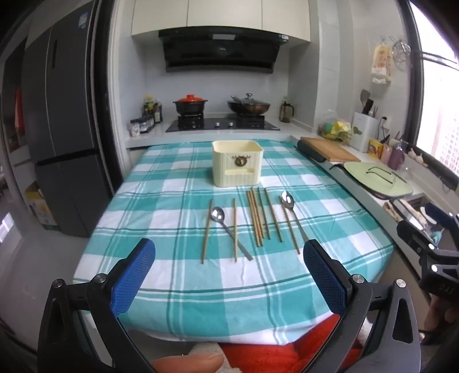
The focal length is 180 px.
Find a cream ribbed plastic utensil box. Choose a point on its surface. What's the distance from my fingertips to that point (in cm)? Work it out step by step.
Where the fingertips would meet: pixel (227, 236), depth ≈ 13.1 cm
Cream ribbed plastic utensil box: pixel (236, 161), depth ≈ 54.7 cm
Forward = object depth - fingertip depth = 54.7 - 13.1 = 41.6 cm
Right of the fingertips ≈ 2.8 cm
Down from the fingertips ≈ -12.5 cm
Distance = √(forward² + right² + down²) = √(41.6² + 2.8² + (-12.5)²) = 43.5 cm
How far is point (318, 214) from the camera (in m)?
0.474
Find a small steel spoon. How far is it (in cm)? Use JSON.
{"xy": [217, 214], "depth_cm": 47.0}
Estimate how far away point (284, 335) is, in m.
0.210
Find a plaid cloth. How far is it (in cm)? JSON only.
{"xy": [268, 299], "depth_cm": 26.8}
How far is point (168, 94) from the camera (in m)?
1.286
